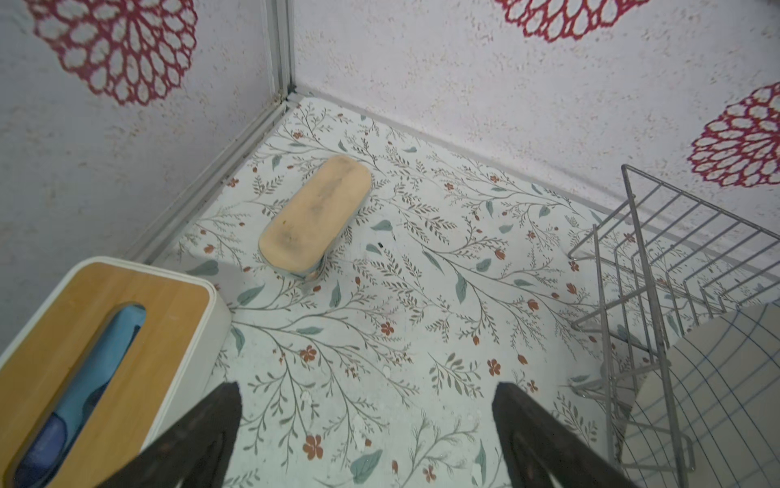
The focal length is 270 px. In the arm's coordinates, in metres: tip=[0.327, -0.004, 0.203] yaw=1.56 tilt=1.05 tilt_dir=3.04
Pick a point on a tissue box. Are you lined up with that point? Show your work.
Tissue box: at (105, 338)
Spot straight below the gripper: (331, 420)
Error right in the image ≈ -0.193 m
Error up in the image ≈ 0.054 m
Image right, in the arm's axes = (cos(yaw), sin(yaw)) = (cos(1.56), sin(1.56)) = (0.011, 1.000)
Image up, in the arm's axes = (-sin(yaw), cos(yaw)) = (-1.000, 0.011)
Move = error right × image right + error up × image up = -0.193 × (0.011, 1.000) + 0.054 × (-1.000, 0.011) = (-0.056, -0.192) m
Goal = tip + move = (0.327, -0.004) + (-0.056, -0.192) = (0.271, -0.196) m
Length of the move = √((-0.056)² + (-0.192)²) = 0.200 m
Lined up (within 0.02 m)? 0.200 ≥ 0.02, so no
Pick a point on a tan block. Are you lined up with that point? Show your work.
Tan block: at (316, 211)
Spot straight below the gripper: (331, 420)
Error right in the image ≈ -0.032 m
Error up in the image ≈ 0.195 m
Image right, in the arm's axes = (cos(yaw), sin(yaw)) = (cos(1.56), sin(1.56)) = (0.011, 1.000)
Image up, in the arm's axes = (-sin(yaw), cos(yaw)) = (-1.000, 0.011)
Move = error right × image right + error up × image up = -0.032 × (0.011, 1.000) + 0.195 × (-1.000, 0.011) = (-0.195, -0.030) m
Goal = tip + move = (0.327, -0.004) + (-0.195, -0.030) = (0.132, -0.034) m
Length of the move = √((-0.195)² + (-0.030)²) = 0.197 m
Lined up (within 0.02 m)? 0.197 ≥ 0.02, so no
